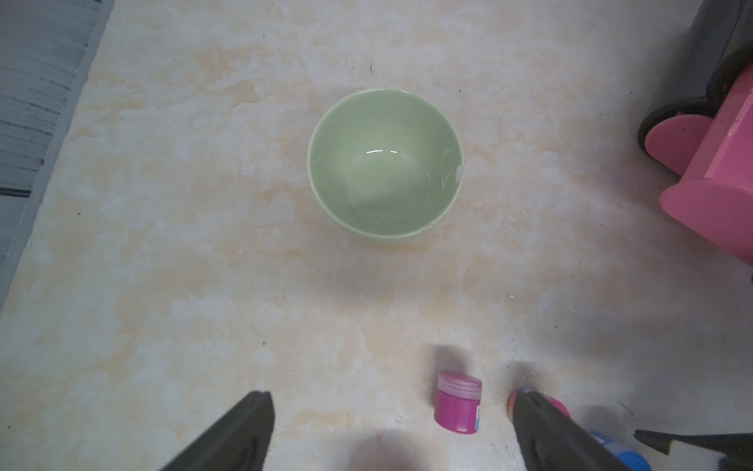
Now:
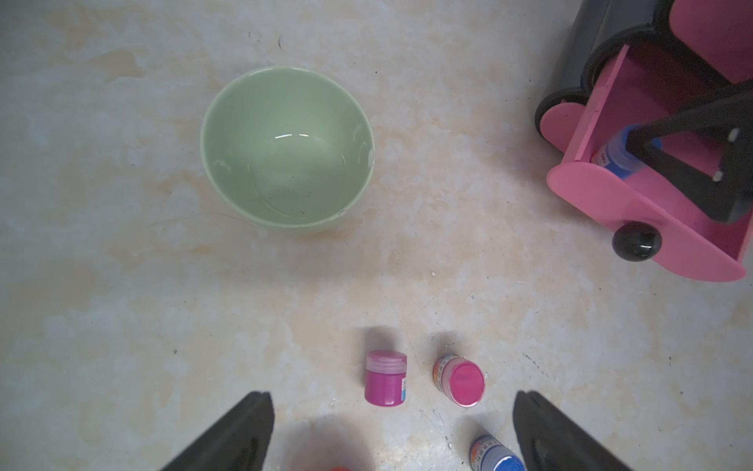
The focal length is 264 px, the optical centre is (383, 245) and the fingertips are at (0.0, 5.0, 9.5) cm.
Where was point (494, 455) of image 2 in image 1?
out of view
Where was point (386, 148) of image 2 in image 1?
[466, 164]
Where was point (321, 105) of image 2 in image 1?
[412, 123]
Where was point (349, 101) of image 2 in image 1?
[441, 119]
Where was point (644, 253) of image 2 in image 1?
out of view
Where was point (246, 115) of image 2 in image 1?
[345, 132]
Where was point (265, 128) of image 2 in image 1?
[358, 144]
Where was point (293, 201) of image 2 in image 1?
[376, 213]
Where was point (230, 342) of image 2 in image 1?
[309, 341]
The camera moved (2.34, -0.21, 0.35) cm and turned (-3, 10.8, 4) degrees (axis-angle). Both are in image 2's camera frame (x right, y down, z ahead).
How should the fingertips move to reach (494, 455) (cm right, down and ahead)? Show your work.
Same point in image 1: out of view, so can't triangulate
Estimated depth ≈ 21.2 cm
Right of the camera ≈ 8.9 cm
Down from the camera ≈ 15.8 cm
Offset = (right, down, depth) - fingertips = (8.9, 15.8, 21.2) - (0.0, 5.0, 9.5) = (8.9, 10.8, 11.7) cm
Is that point where the fingertips would close? no
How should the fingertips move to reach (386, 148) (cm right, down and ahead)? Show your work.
Same point in image 1: (466, 164)
Lens distortion: small
Without the rotation = (466, 164) rotated by (3, -10.8, -4) degrees = (409, 148)
Parallax in x = 409 - 386 = 23 px
Pixels from centre = 409 - 383 = 26 px
Depth = (focal length × move right - pixels from centre × move ahead) / parallax = (264 × 2.34 - 26 × 0.35) / 23 = (617.76 - 9.1) / 23 = 608.66 / 23 = 26.5 cm
Right of the camera ≈ 0.3 cm
Down from the camera ≈ -9.2 cm
Offset = (right, down, depth) - fingertips = (0.3, -9.2, 26.5) - (0.0, 5.0, 9.5) = (0.3, -14.2, 17.0) cm
Is that point where the fingertips would close? no
